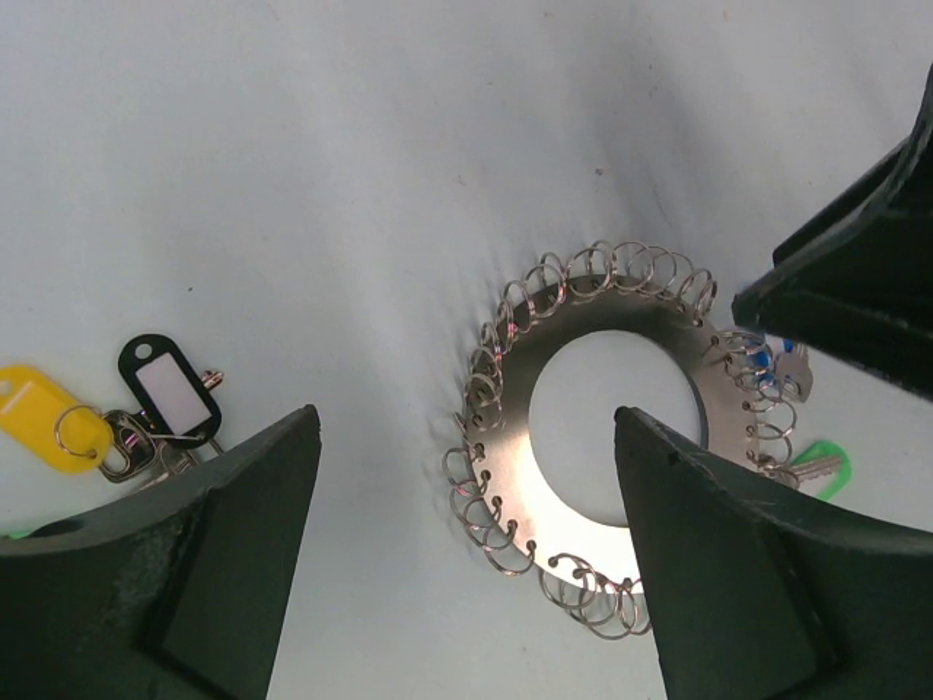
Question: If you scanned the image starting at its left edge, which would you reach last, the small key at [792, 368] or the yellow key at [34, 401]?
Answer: the small key

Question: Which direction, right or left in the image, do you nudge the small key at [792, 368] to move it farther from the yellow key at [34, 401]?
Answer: right

